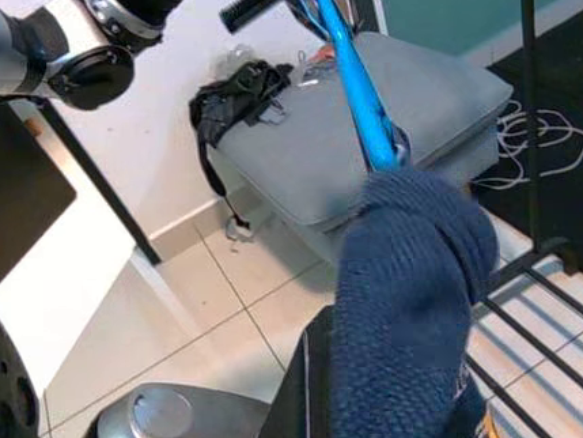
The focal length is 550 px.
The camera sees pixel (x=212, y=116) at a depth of 117 cm.
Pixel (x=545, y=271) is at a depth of 105 cm.
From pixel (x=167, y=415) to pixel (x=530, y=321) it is 77 cm.
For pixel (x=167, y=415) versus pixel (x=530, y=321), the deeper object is pixel (x=530, y=321).
